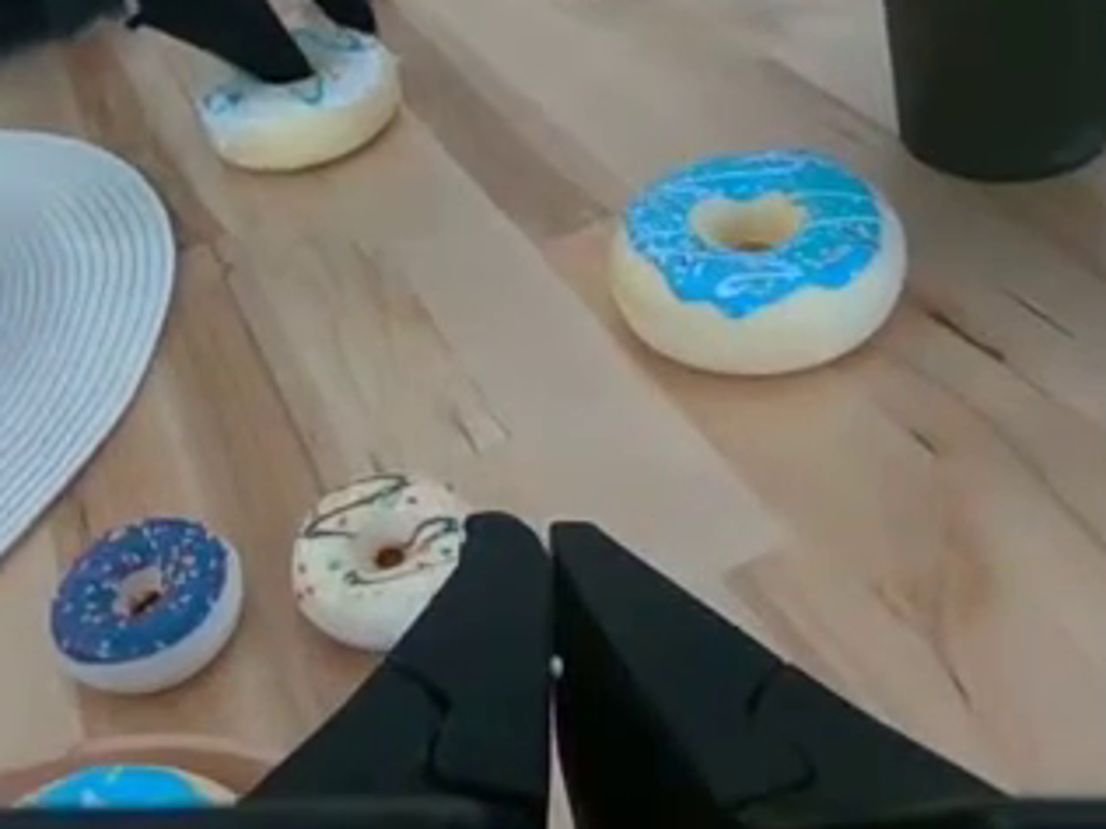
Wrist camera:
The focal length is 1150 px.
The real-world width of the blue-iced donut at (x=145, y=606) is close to 4.6 cm.
